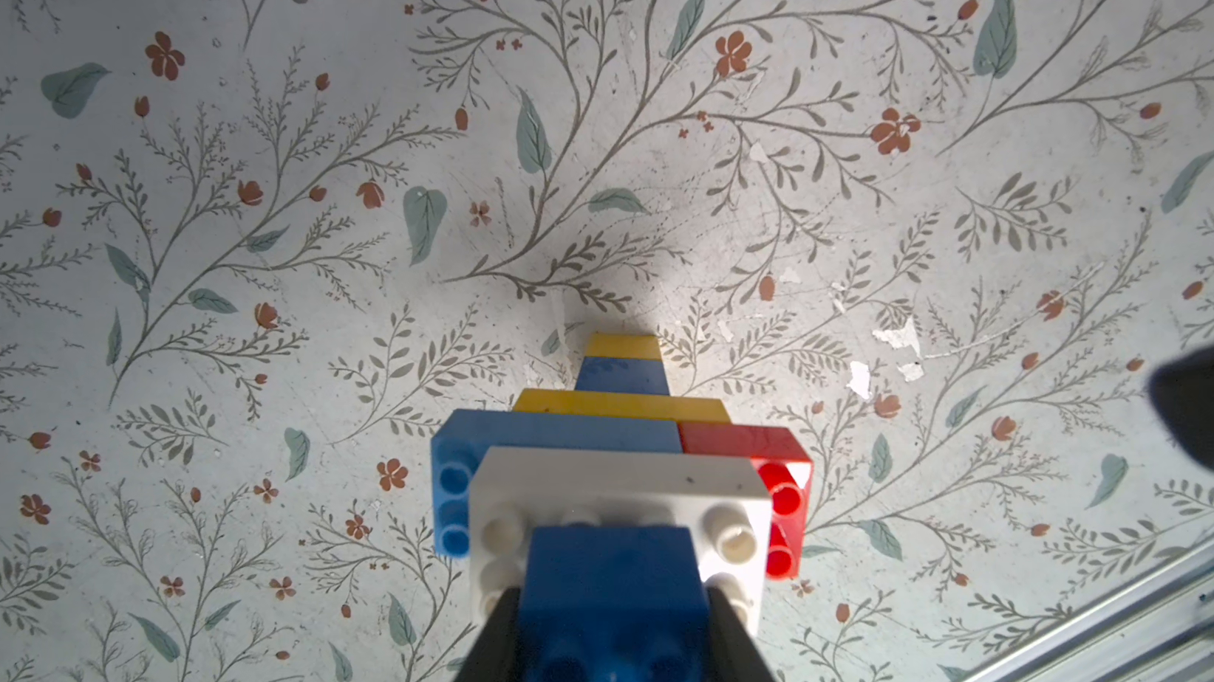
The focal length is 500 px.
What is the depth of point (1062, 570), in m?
0.252
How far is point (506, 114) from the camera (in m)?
0.215
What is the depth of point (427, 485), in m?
0.255
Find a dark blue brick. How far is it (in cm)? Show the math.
Pixel: (613, 616)
Opposite edges: (519, 647), (706, 647)
Size in pixels = 706 - 519 = 187 px
Real size ~ 3.0 cm
Depth = focal length * real size / size in pixels = 500 * 3.0 / 187 = 8.0 cm
